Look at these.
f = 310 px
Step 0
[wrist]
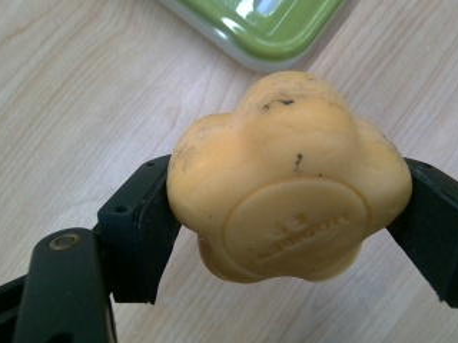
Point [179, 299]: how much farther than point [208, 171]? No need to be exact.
115 mm
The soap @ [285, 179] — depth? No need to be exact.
60 mm
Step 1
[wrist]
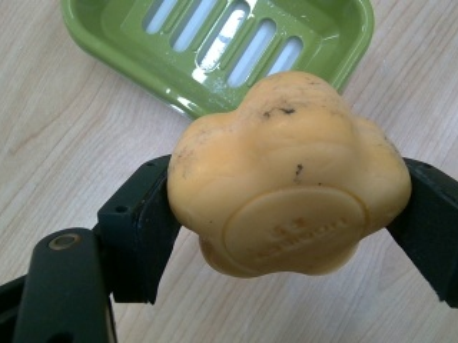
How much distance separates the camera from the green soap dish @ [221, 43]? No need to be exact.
165 mm
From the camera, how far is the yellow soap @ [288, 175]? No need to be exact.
59 mm
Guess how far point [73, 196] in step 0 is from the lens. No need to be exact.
175 mm
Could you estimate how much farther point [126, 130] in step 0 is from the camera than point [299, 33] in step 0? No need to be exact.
38 mm
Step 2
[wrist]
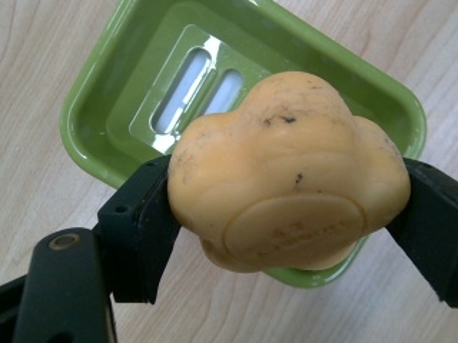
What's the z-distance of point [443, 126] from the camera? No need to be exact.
152 mm
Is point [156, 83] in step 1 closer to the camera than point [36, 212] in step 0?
yes
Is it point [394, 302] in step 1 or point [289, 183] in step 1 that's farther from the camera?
point [394, 302] in step 1
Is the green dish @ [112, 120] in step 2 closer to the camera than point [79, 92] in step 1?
yes
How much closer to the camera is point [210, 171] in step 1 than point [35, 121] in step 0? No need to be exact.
109 mm
